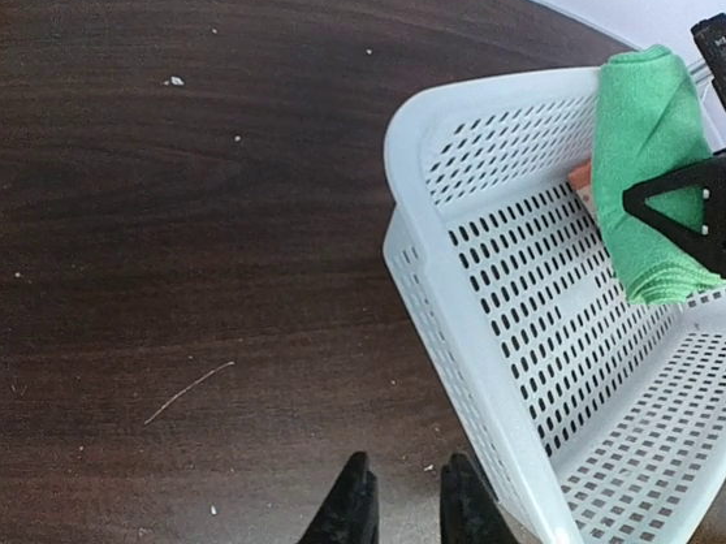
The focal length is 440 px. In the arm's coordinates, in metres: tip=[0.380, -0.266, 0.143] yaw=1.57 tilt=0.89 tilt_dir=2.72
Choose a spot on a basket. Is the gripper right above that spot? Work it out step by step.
Basket: pixel (606, 410)
Going straight down, the gripper lands at: (291, 431)
Gap right in the picture ≈ 0.232 m
Gap up in the picture ≈ 0.005 m
Picture right, in the arm's axes = (cos(yaw), sin(yaw)) = (cos(1.57), sin(1.57)) = (0.001, 1.000)
Picture up, in the arm's axes = (-sin(yaw), cos(yaw)) = (-1.000, 0.001)
Move = gap right × picture right + gap up × picture up = 0.232 × (0.001, 1.000) + 0.005 × (-1.000, 0.001) = (-0.005, 0.232) m
Target = tip + move = (0.380, -0.266) + (-0.005, 0.232) = (0.375, -0.034) m
Length of the move = √((-0.005)² + 0.232²) = 0.232 m
Lined up (within 0.02 m)? 0.232 ≥ 0.02, so no
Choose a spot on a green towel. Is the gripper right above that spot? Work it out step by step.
Green towel: pixel (649, 130)
Going straight down, the gripper lands at: (291, 431)
Gap right in the picture ≈ 0.171 m
Gap up in the picture ≈ 0.166 m
Picture right, in the arm's axes = (cos(yaw), sin(yaw)) = (cos(1.57), sin(1.57)) = (0.001, 1.000)
Picture up, in the arm's axes = (-sin(yaw), cos(yaw)) = (-1.000, 0.001)
Move = gap right × picture right + gap up × picture up = 0.171 × (0.001, 1.000) + 0.166 × (-1.000, 0.001) = (-0.166, 0.171) m
Target = tip + move = (0.380, -0.266) + (-0.166, 0.171) = (0.214, -0.095) m
Length of the move = √((-0.166)² + 0.171²) = 0.238 m
Lined up (within 0.02 m)? 0.238 ≥ 0.02, so no
